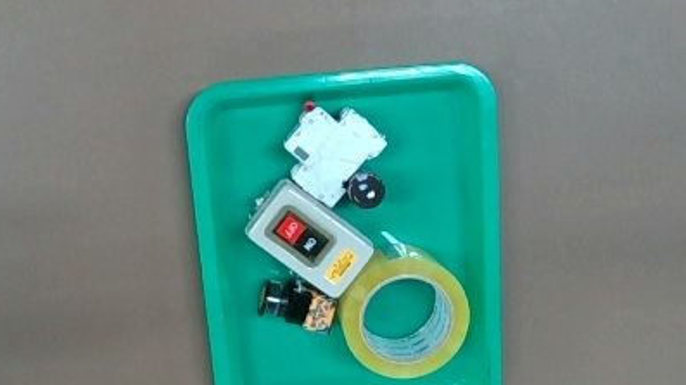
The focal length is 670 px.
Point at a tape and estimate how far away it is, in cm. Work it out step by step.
Pixel: (405, 358)
Edges: (365, 367), (443, 268)
Size in the image = sqrt((443 - 365)^2 + (367 - 268)^2) = 126 px
Real size: about 11.0 cm
Distance from the camera = focal length * real size / size in the image = 670 * 11.0 / 126 = 58.5 cm
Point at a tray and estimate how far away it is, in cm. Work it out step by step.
Pixel: (289, 384)
Edges: (201, 266), (497, 241)
Size in the image = sqrt((497 - 201)^2 + (266 - 241)^2) = 297 px
Real size: about 26.3 cm
Distance from the camera = focal length * real size / size in the image = 670 * 26.3 / 297 = 59.3 cm
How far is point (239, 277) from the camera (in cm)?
61.3
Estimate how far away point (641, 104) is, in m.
0.596
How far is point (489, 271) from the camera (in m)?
0.600
